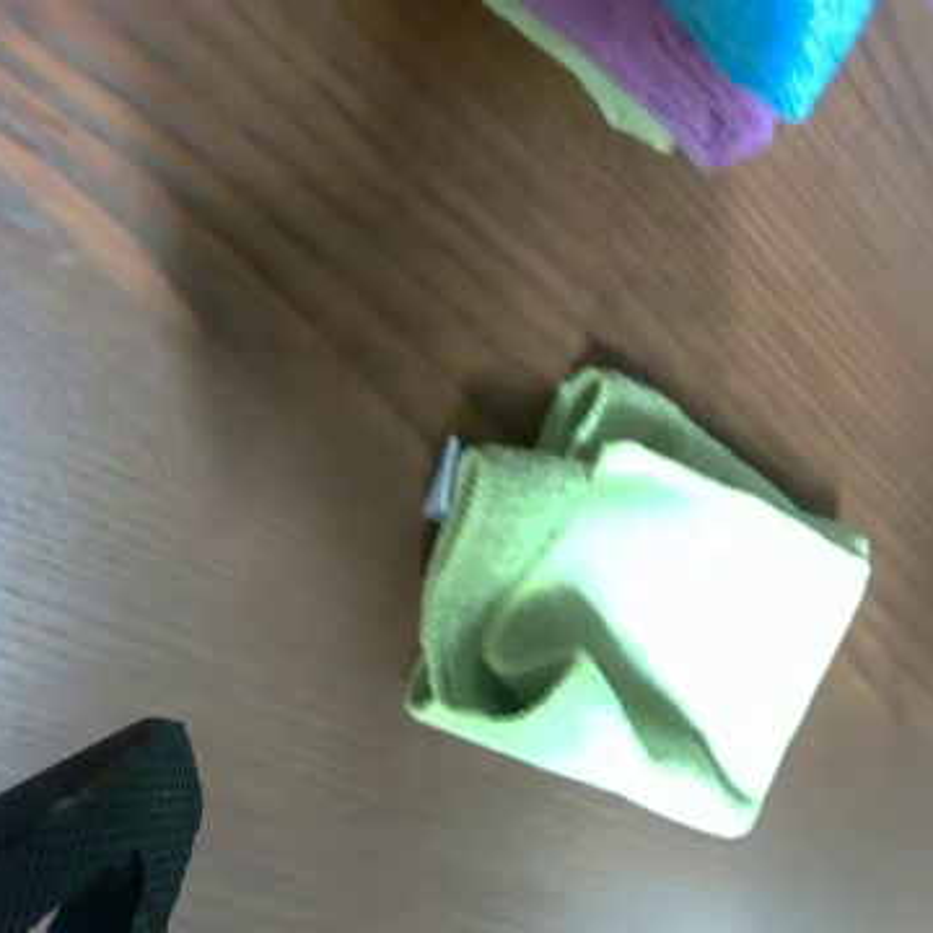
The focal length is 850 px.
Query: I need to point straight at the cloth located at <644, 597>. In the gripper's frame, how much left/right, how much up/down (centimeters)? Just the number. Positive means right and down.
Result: 2.2, 7.4
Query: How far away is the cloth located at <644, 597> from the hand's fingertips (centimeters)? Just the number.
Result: 16.0
